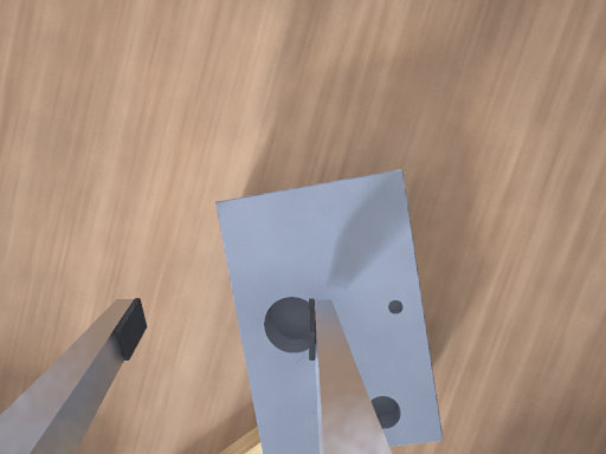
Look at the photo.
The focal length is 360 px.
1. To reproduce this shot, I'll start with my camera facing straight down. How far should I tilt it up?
7 deg
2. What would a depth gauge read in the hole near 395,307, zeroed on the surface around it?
0.5cm
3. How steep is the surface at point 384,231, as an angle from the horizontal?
0 deg
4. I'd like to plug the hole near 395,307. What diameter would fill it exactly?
0.6cm
